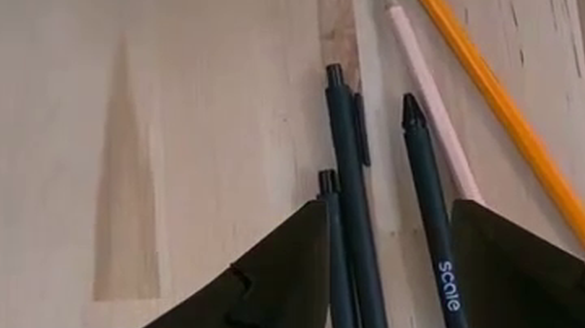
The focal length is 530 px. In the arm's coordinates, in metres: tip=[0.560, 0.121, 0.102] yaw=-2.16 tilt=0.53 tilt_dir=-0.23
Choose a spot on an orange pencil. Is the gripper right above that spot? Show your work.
Orange pencil: pixel (509, 112)
Going straight down, the gripper lands at: (427, 212)
Gap right in the picture ≈ 0.033 m
Gap up in the picture ≈ 0.037 m
Picture right, in the arm's axes = (cos(yaw), sin(yaw)) = (cos(-2.16), sin(-2.16)) = (-0.556, -0.831)
Picture up, in the arm's axes = (-sin(yaw), cos(yaw)) = (0.831, -0.556)
Move = gap right × picture right + gap up × picture up = 0.033 × (-0.556, -0.831) + 0.037 × (0.831, -0.556) = (0.012, -0.048) m
Target = tip + move = (0.560, 0.121) + (0.012, -0.048) = (0.572, 0.073) m
Length of the move = √(0.012² + (-0.048)²) = 0.049 m
Lined up (within 0.02 m)? 0.049 ≥ 0.02, so no
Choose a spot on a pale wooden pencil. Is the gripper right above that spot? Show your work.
Pale wooden pencil: pixel (434, 104)
Going straight down, the gripper lands at: (427, 212)
Gap right in the picture ≈ 0.003 m
Gap up in the picture ≈ 0.042 m
Picture right, in the arm's axes = (cos(yaw), sin(yaw)) = (cos(-2.16), sin(-2.16)) = (-0.556, -0.831)
Picture up, in the arm's axes = (-sin(yaw), cos(yaw)) = (0.831, -0.556)
Move = gap right × picture right + gap up × picture up = 0.003 × (-0.556, -0.831) + 0.042 × (0.831, -0.556) = (0.033, -0.026) m
Target = tip + move = (0.560, 0.121) + (0.033, -0.026) = (0.593, 0.095) m
Length of the move = √(0.033² + (-0.026)²) = 0.042 m
Lined up (within 0.02 m)? 0.042 ≥ 0.02, so no
